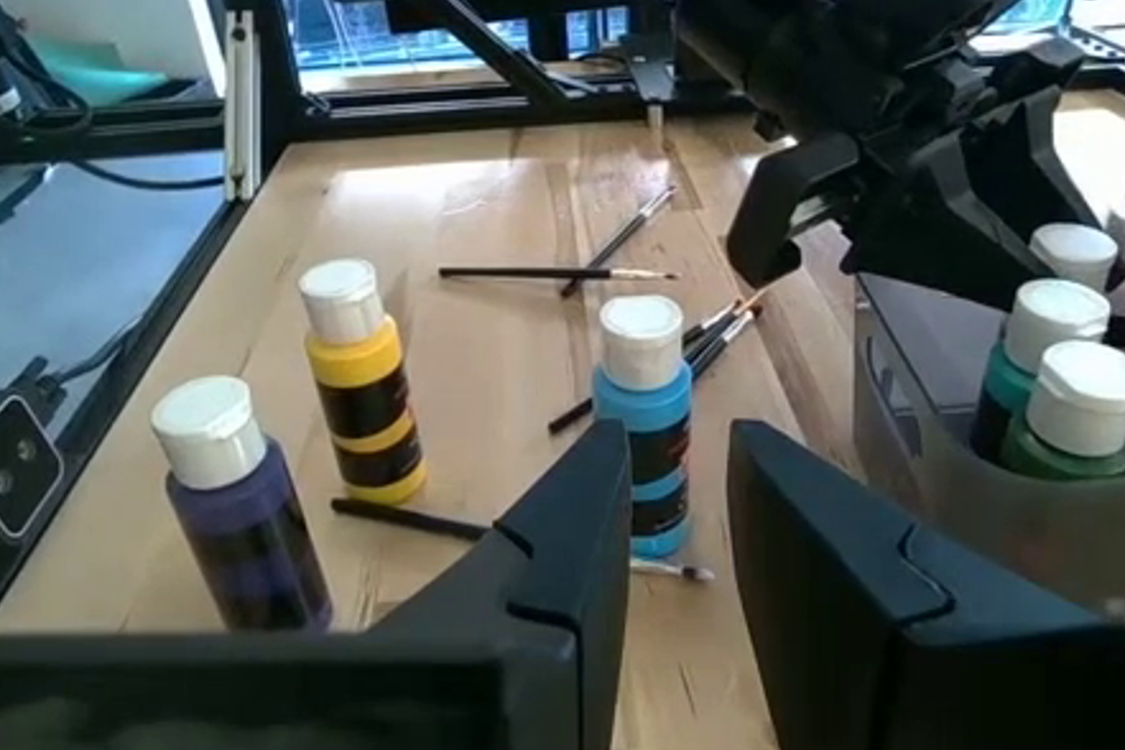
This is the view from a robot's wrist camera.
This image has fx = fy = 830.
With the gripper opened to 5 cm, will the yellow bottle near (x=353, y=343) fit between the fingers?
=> yes
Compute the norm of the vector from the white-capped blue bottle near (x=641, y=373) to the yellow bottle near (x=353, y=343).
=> roughly 10.7 cm
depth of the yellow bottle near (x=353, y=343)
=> roughly 29.6 cm
